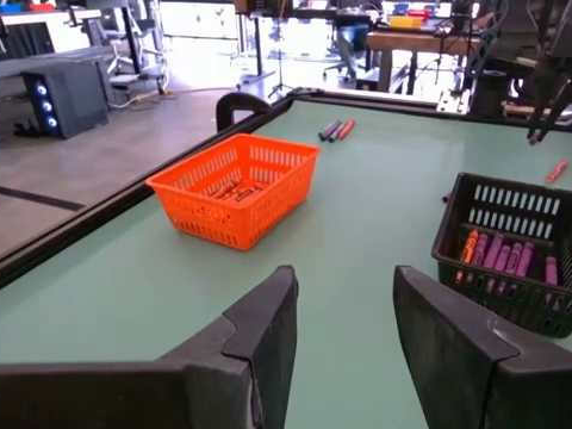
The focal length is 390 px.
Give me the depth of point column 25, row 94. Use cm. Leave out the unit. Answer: 277.6
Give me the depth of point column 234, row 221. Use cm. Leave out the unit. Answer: 35.6
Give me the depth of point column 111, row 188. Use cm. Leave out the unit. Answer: 209.4
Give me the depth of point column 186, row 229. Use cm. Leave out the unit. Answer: 40.0
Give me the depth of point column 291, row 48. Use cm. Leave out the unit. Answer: 354.9
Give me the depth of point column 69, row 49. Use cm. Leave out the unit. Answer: 300.2
